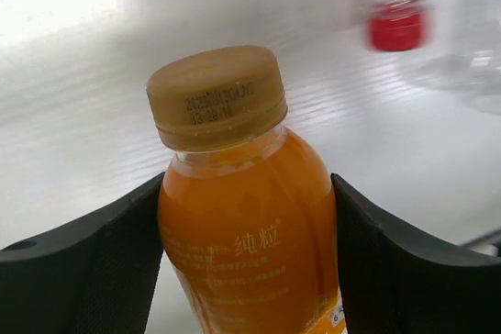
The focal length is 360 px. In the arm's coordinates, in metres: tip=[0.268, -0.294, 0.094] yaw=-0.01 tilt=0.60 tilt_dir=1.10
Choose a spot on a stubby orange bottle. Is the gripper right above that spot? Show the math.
Stubby orange bottle: at (246, 227)
Going straight down, the gripper lands at: (249, 179)
Gap right in the picture ~ -0.012 m
Gap up in the picture ~ 0.007 m (as if seen from straight overhead; perspective puts the point's pixel below the landing spot)
Picture right, in the arm's axes = (cos(yaw), sin(yaw)) = (cos(-0.01), sin(-0.01)) = (1.000, -0.010)
Picture up, in the arm's axes = (-sin(yaw), cos(yaw)) = (0.010, 1.000)
Move = gap right * picture right + gap up * picture up = -0.012 * (1.000, -0.010) + 0.007 * (0.010, 1.000) = (-0.012, 0.007) m
Goal = tip + move = (0.268, -0.294) + (-0.012, 0.007) = (0.256, -0.287) m
Length of the move = sqrt((-0.012)**2 + 0.007**2) = 0.014 m
Lined up (within 0.02 m)? 0.014 < 0.02, so yes
